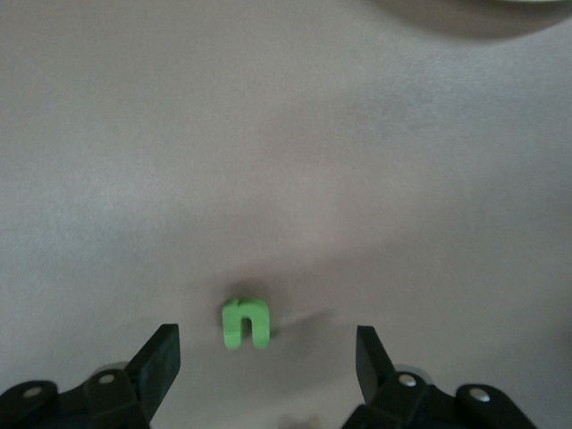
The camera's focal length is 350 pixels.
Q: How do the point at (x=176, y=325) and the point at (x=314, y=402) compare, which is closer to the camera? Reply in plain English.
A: When the point at (x=176, y=325) and the point at (x=314, y=402) are compared by distance to the camera, the closer is the point at (x=176, y=325).
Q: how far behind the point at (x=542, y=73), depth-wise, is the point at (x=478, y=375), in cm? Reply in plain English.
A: The difference in camera distance, the point at (x=478, y=375) minus the point at (x=542, y=73), is 2.5 cm.
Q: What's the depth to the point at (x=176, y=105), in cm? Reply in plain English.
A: The image puts the point at (x=176, y=105) at a depth of 16.3 cm.
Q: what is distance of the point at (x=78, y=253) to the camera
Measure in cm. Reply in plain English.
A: The camera is separated from the point at (x=78, y=253) by 17.4 cm.
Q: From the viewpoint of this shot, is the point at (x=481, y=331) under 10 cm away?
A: no
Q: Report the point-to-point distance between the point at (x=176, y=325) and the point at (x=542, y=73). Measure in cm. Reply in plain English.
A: Going straight from the point at (x=176, y=325) to the point at (x=542, y=73) covers 20.3 cm.
